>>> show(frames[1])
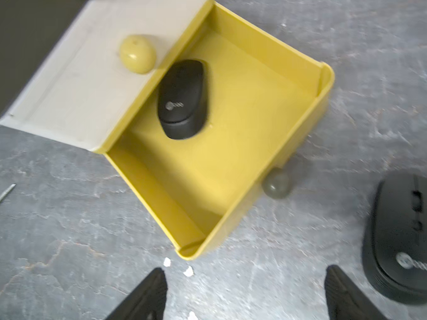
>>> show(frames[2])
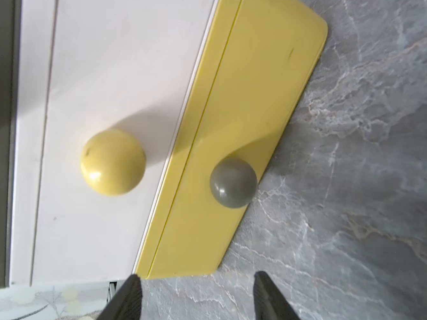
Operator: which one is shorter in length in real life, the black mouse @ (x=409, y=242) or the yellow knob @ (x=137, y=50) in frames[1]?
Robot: the yellow knob
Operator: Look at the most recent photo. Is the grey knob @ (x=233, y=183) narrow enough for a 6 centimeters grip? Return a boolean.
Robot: true
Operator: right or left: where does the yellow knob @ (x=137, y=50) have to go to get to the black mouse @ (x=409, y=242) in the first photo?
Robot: right
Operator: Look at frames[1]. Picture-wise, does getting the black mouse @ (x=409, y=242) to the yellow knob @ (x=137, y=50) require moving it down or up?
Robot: up
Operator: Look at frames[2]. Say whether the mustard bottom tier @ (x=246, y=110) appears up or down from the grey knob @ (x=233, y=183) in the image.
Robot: up
